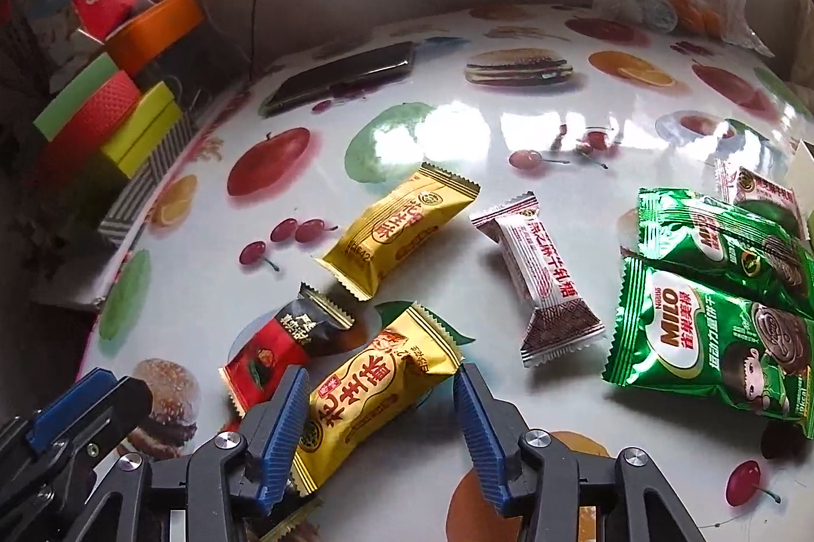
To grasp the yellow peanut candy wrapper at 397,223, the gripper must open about 28 mm.
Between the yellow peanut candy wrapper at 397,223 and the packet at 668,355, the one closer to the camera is the packet.
